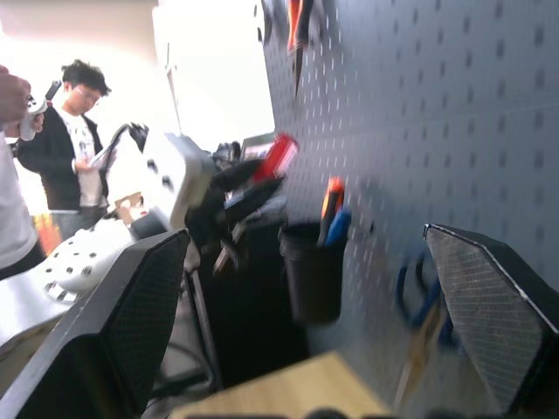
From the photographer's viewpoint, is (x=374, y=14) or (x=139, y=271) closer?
(x=139, y=271)

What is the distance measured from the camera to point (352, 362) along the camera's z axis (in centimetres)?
54.8

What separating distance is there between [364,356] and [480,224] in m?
0.315

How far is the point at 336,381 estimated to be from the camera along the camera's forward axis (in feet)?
1.751

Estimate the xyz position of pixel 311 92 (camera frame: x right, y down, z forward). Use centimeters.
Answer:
(5.4, -17.0, 49.4)

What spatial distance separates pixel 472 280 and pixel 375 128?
31.1cm

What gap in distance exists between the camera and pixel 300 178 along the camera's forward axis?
2.039ft

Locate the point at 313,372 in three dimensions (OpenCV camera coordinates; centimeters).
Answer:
(6.4, 26.8, 56.6)

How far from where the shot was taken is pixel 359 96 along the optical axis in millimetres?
383

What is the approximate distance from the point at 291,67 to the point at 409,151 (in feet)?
0.958

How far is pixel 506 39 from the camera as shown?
21.8 cm

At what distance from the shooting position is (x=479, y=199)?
255 millimetres

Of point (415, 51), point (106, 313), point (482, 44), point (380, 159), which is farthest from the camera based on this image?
point (380, 159)

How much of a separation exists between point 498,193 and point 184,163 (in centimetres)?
22.5

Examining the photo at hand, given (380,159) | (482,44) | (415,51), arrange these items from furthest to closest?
(380,159) → (415,51) → (482,44)

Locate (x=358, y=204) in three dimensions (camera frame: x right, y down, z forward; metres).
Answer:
(0.106, -0.007, 0.431)

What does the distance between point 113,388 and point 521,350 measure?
8.0 centimetres

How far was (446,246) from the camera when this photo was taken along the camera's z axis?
0.315ft

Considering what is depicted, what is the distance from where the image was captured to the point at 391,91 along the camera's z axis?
32.9 centimetres

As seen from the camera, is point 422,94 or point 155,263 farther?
point 422,94

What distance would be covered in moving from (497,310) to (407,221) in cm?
28.1

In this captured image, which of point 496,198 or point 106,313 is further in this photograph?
point 496,198

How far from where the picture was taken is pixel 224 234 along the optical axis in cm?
31.4
